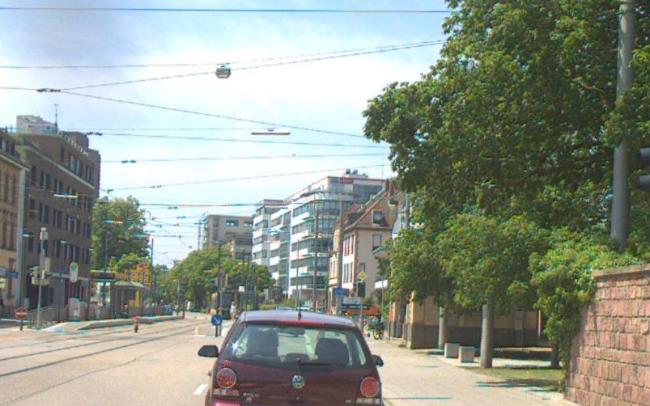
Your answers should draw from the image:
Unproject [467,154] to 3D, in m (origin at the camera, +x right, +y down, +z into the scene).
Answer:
(2.67, -0.85, 24.69)

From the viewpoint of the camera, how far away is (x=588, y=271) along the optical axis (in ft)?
65.9

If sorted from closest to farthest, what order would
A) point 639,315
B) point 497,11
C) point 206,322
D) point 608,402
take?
point 639,315, point 608,402, point 497,11, point 206,322

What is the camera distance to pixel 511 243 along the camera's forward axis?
37472 millimetres

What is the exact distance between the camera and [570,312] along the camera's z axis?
21.0 meters

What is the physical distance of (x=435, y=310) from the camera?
189ft

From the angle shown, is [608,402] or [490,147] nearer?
[608,402]

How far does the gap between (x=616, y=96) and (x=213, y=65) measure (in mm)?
17894

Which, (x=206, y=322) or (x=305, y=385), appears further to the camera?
(x=206, y=322)

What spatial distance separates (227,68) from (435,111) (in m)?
17.0

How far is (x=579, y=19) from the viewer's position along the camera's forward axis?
76.7 ft

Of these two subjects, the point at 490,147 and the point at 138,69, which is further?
the point at 138,69

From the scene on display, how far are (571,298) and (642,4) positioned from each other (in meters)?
9.24

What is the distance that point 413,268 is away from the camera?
168 ft

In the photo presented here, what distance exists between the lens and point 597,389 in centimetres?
1965

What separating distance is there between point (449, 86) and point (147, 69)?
1792 centimetres

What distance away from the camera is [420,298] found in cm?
5188

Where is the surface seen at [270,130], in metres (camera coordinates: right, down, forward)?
(-2.34, -2.99, 57.08)

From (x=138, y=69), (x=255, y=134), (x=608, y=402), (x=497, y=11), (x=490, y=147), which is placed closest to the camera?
(x=608, y=402)

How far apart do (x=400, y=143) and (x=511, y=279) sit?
11.8 meters

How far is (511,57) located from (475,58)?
5.07 ft

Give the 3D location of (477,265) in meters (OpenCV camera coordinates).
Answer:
(4.38, 1.72, 37.41)

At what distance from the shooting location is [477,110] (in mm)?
23842
